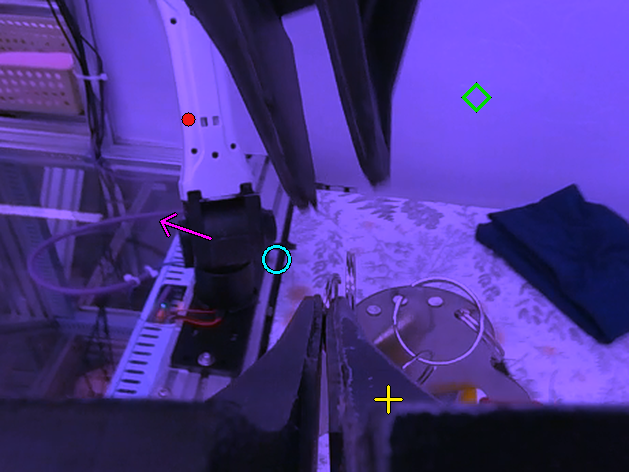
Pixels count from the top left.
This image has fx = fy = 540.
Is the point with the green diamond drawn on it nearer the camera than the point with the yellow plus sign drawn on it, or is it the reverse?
The point with the yellow plus sign drawn on it
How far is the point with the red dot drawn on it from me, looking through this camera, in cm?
46.4 cm
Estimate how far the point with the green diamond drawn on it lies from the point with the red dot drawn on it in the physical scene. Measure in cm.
43.9 cm
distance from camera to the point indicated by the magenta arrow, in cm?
69.7 cm
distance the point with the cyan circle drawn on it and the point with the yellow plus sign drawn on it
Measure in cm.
57.2 cm
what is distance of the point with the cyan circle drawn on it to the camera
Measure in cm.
64.8 cm
